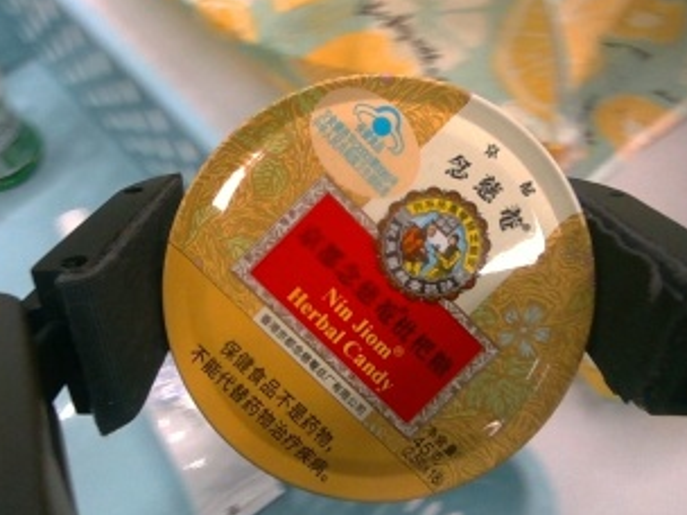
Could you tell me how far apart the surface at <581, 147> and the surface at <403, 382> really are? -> 22.6 centimeters
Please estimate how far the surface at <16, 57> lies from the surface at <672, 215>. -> 33.2 centimeters
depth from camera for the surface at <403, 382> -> 7.5 centimeters
